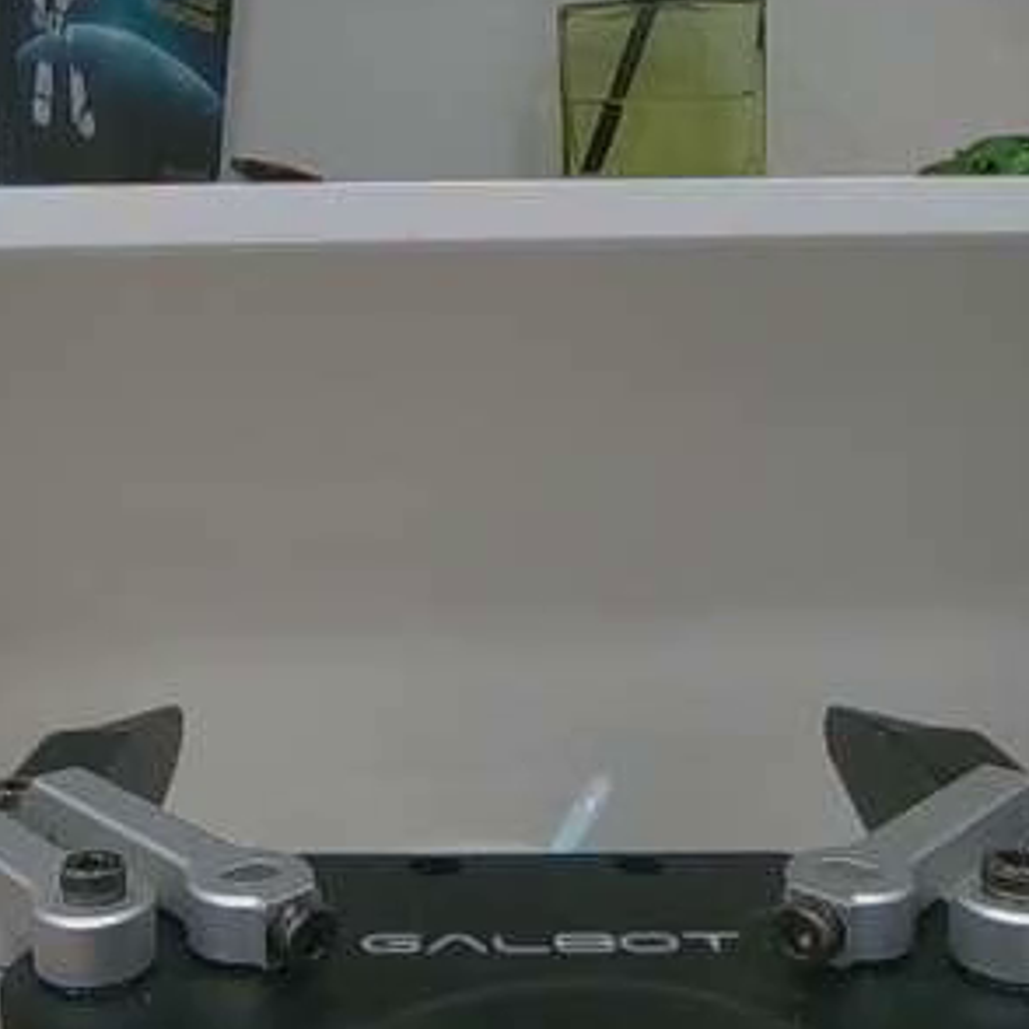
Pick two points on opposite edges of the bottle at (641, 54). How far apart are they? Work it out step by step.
Physical size ≈ 8.7 cm
Edge pixels: (561, 54), (764, 54)
Size in the image = 764 − 561 = 203 px
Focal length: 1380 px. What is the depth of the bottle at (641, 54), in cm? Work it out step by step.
Depth = focal length × physical size / size in the image = 1380 × 8.7 / 203 = 59.1 cm
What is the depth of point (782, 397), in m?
0.683
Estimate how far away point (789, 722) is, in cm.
70.2
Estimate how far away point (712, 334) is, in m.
0.676
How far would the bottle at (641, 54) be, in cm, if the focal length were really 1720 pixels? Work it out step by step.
Depth = focal length × physical size / size in the image = 1720 × 8.7 / 203 = 73.7 cm
